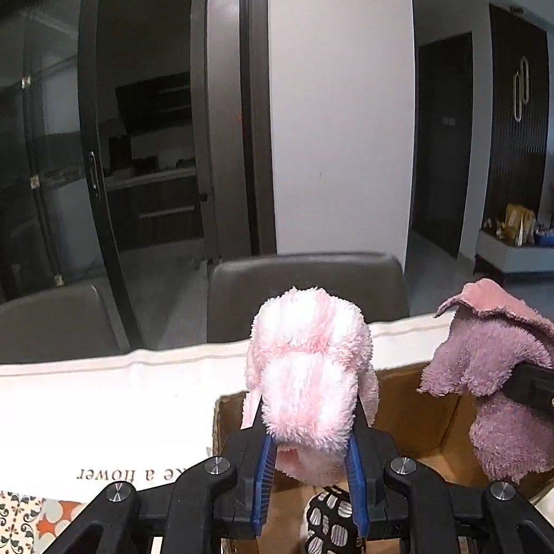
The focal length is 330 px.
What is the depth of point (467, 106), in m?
2.079
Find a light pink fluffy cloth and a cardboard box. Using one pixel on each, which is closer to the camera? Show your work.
Light pink fluffy cloth: at (308, 370), depth ≈ 9.8 cm
Cardboard box: at (427, 426), depth ≈ 31.5 cm
Depths: 9.8 < 31.5
Closer to the camera: light pink fluffy cloth
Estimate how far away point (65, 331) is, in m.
0.514
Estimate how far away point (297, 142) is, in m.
1.112
